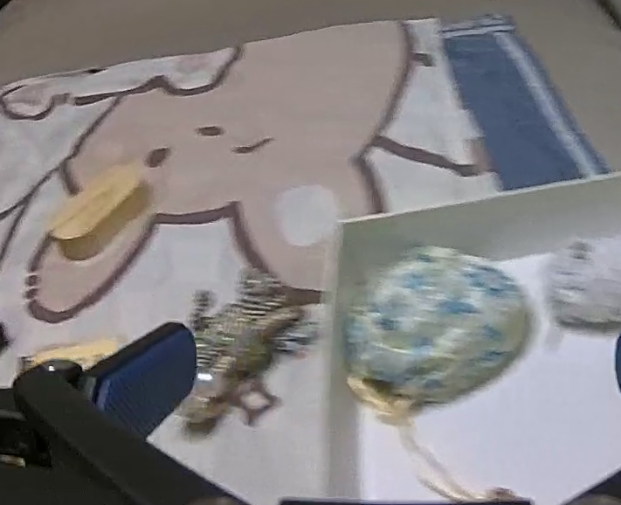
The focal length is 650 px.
Can you tell me which is farther away, the spot at (431, 460) or the spot at (62, 5)? Answer in JSON. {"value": "spot at (62, 5)"}
What's the as-the-crow-flies distance from the spot at (608, 294) to the spot at (440, 192) (cm)? Answer in JSON. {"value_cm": 15.5}
How much further from the camera does the spot at (35, 44) appear to be than the spot at (608, 294) (cm)? Answer in JSON. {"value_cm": 52.1}
Could you check which is nearer to the camera, the spot at (365, 398) or the spot at (440, 192)? Answer in JSON. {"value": "spot at (365, 398)"}
What's the depth to the spot at (479, 339) (cm)? Answer in JSON. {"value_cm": 31.7}
